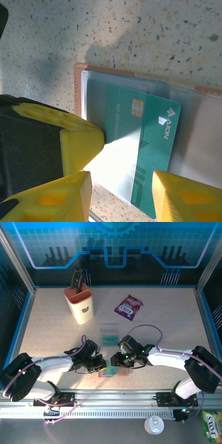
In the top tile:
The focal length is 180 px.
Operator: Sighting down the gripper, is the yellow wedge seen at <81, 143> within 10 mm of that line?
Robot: No.
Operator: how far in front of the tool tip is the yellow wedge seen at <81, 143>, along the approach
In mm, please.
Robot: 26
